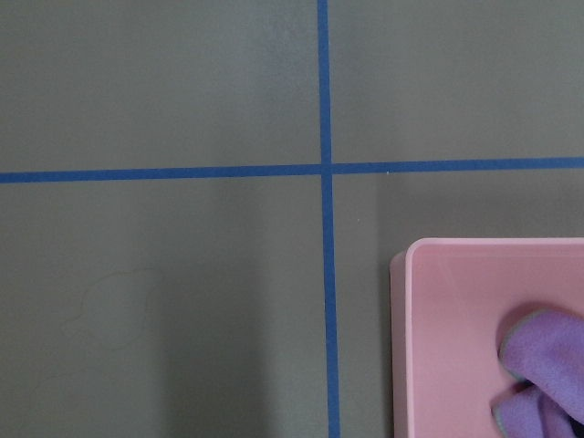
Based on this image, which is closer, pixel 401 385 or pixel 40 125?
pixel 401 385

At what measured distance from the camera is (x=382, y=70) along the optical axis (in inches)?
15.96

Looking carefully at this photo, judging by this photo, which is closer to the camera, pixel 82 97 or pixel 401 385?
pixel 401 385

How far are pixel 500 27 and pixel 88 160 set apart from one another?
0.416 meters

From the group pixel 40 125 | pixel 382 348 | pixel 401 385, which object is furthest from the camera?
pixel 40 125

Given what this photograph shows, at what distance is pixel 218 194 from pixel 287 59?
147 mm

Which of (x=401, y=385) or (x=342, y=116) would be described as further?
(x=342, y=116)

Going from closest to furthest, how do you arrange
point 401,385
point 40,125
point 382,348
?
point 401,385, point 382,348, point 40,125

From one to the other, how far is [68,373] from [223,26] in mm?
360

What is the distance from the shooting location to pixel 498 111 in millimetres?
399

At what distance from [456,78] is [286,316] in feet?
0.908

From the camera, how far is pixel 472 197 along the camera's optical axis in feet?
1.287

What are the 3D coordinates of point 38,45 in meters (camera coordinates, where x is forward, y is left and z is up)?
(0.417, 0.252, 0.171)

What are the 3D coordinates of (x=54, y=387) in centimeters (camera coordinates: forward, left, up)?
(38.7, 22.0, -15.6)

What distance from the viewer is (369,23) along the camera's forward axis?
1.345 ft

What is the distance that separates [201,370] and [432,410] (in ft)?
0.691

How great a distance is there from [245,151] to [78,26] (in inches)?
8.29

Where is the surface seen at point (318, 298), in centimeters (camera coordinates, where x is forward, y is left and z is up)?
(38.8, -2.4, -7.5)

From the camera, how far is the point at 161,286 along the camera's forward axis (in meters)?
0.393

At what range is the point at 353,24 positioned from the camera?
0.410 metres

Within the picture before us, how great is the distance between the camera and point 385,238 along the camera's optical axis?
391mm

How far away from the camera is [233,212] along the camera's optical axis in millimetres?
397

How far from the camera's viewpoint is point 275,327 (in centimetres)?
38.7
